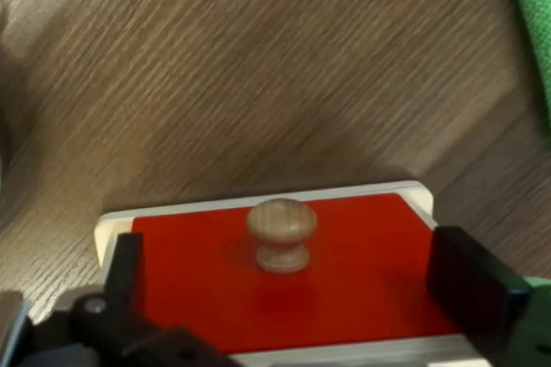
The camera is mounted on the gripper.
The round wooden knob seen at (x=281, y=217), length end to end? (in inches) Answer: 1.0 in
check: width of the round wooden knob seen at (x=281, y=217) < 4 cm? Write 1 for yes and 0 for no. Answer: 1
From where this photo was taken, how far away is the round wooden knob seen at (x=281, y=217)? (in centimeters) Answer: 18.0 cm
